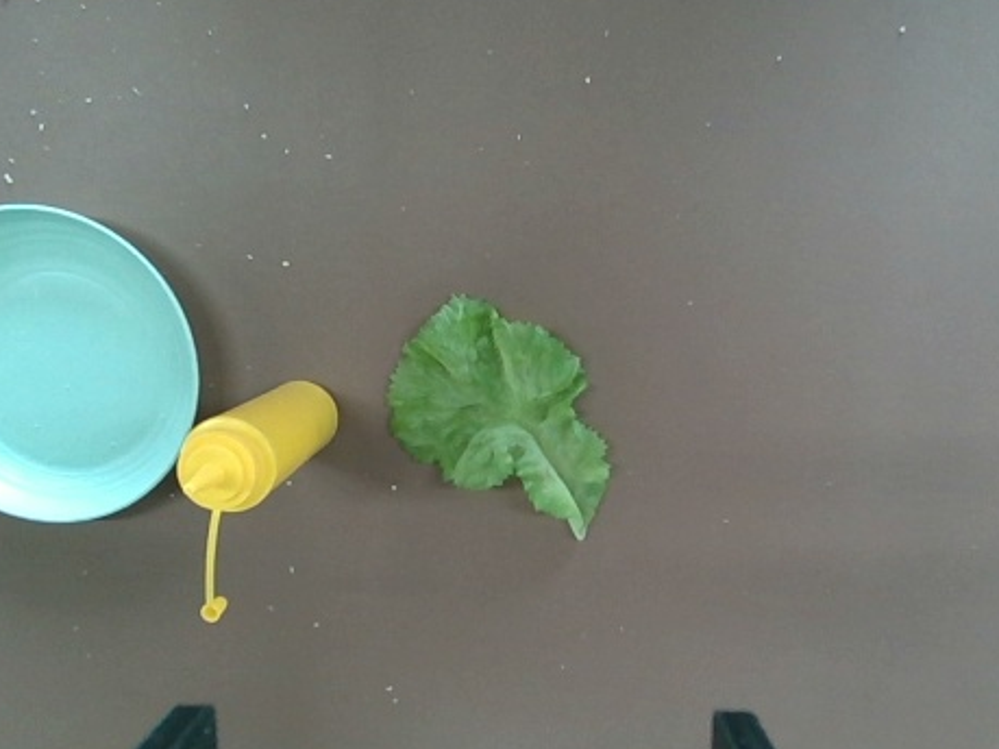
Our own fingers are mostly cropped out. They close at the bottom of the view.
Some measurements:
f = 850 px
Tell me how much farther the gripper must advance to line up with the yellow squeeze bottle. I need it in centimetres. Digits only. 23.9
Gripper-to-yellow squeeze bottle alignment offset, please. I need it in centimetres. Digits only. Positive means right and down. (-12.1, -1.9)
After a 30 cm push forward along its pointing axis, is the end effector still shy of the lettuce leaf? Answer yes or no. Yes.
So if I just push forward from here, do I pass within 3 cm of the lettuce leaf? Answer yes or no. No.
